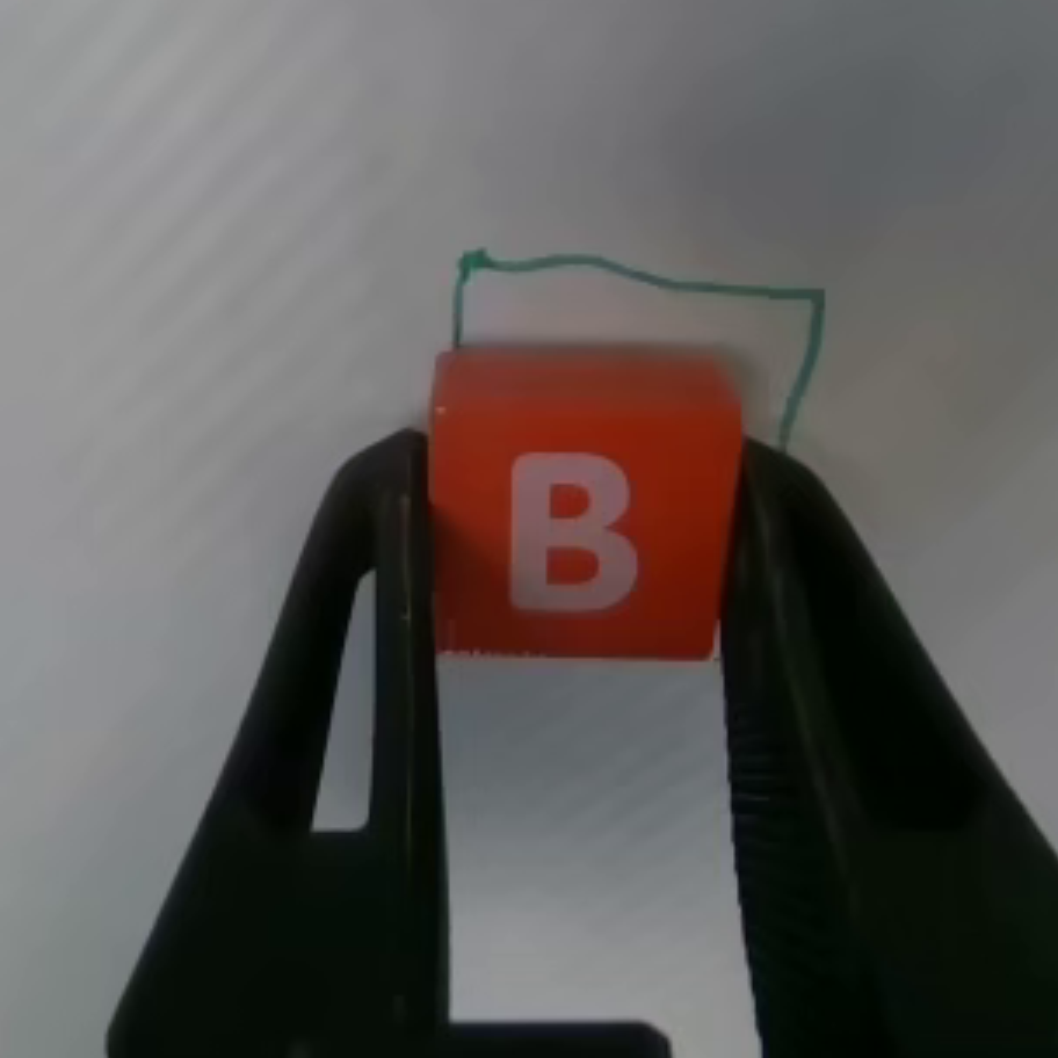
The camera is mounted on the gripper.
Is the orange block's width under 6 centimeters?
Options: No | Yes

Yes

